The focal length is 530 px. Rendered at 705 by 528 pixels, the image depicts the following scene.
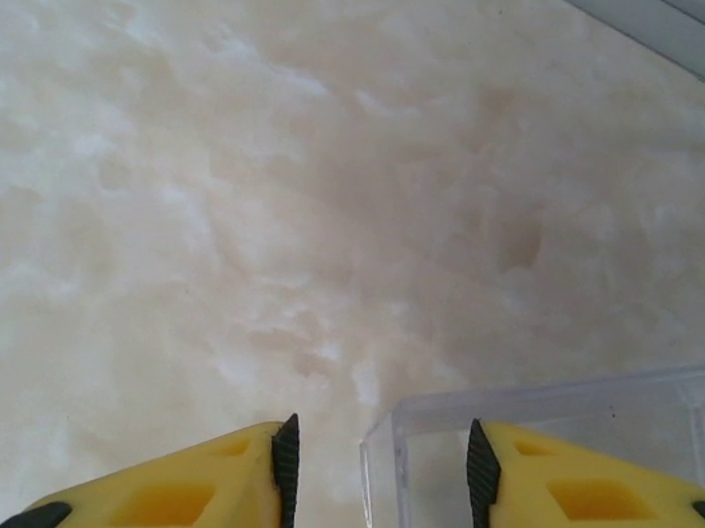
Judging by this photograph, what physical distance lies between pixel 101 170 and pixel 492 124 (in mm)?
120

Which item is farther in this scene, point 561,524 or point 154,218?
point 154,218

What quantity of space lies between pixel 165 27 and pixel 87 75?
1.07 inches

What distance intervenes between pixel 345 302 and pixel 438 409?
42mm

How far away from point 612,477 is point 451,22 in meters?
0.146

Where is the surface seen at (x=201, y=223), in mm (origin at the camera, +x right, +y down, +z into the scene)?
(-44, -12, 157)

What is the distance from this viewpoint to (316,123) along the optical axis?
162 millimetres

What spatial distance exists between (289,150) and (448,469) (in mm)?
107

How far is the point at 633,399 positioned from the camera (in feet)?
0.532

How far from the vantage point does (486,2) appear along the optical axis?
169 mm

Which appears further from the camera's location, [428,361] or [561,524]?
[428,361]

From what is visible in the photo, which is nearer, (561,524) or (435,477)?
(561,524)

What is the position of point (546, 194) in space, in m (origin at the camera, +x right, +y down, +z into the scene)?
(0.062, -0.022, 0.165)

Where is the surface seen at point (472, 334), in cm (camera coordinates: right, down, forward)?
(3.7, 2.2, 16.0)

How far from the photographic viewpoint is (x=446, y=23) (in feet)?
0.548

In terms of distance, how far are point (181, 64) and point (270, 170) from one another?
42 millimetres

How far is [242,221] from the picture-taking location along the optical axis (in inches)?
6.21

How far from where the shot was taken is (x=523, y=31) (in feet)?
0.554

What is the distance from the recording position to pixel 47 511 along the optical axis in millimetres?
65

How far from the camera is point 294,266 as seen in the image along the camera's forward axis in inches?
6.21

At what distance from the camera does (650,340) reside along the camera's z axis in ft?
0.538
